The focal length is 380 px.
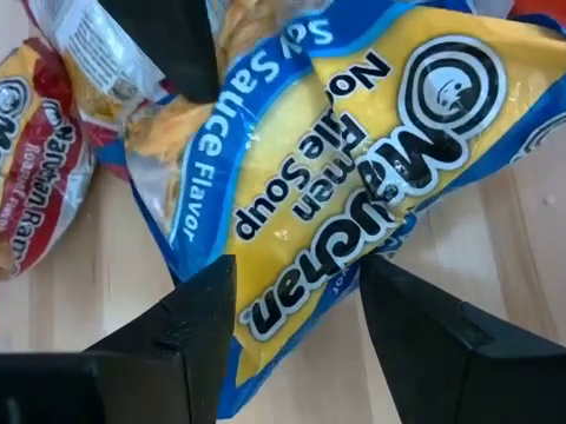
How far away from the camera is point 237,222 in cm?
10.4

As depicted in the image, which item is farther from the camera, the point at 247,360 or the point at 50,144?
the point at 50,144

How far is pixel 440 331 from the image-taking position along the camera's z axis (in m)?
0.07

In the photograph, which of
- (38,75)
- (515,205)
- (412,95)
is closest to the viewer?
(412,95)

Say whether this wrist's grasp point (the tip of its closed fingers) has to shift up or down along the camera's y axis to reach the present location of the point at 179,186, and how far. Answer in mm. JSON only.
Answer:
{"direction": "up", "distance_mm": 26}

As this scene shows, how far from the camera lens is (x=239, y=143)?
0.10 meters

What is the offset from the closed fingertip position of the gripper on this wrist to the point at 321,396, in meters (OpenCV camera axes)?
(0.006, 0.044, 0.020)

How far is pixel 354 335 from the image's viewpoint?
127 mm

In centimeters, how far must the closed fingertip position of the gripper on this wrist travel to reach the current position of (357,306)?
2.9

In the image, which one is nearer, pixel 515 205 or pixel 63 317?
pixel 515 205

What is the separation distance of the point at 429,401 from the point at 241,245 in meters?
0.06

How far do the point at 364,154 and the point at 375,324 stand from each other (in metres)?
0.04

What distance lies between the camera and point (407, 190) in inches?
3.44

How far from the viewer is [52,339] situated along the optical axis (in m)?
0.21

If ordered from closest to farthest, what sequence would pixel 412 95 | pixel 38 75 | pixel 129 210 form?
pixel 412 95 < pixel 38 75 < pixel 129 210

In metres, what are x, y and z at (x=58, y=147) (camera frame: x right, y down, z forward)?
(-0.101, -0.029, 0.169)

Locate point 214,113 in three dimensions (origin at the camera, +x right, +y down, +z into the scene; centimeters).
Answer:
(-1.9, -2.7, 10.6)

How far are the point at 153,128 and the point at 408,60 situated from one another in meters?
0.07

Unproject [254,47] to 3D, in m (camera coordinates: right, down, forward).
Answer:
(-0.008, -0.044, 0.102)

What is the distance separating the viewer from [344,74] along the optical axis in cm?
9.1

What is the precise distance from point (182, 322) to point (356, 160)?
0.05 metres

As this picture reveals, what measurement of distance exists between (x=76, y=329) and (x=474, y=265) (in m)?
0.19

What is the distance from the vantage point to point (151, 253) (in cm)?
17.8

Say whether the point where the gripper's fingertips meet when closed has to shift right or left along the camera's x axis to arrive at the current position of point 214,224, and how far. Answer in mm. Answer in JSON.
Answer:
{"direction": "left", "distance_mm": 26}

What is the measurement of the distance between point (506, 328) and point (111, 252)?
176 mm

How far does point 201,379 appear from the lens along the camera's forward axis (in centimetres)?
6.7

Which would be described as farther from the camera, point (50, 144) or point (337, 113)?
point (50, 144)
